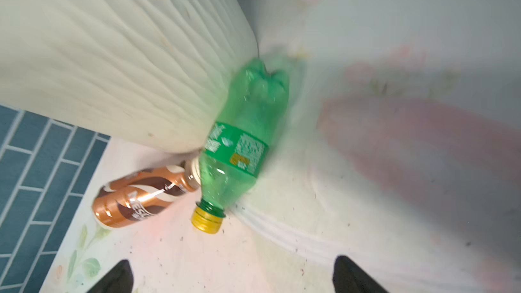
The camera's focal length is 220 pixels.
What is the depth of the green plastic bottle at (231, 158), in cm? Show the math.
Physical span ~ 15.4 cm
Endpoints: (201, 230), (268, 73)
Apparent span = sqrt((268 - 201)**2 + (230 - 73)**2) = 171 px
Depth = focal length * physical span / apparent span = 220 * 15.4 / 171 = 19.8 cm
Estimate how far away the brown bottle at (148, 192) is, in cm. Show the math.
Physical span ~ 5.3 cm
Endpoints: (140, 170), (156, 213)
Apparent span = sqrt((156 - 140)**2 + (213 - 170)**2) = 46 px
Depth = focal length * physical span / apparent span = 220 * 5.3 / 46 = 25.3 cm
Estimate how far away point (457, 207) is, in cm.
14.7
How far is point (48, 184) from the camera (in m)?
0.433
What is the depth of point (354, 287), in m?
0.077
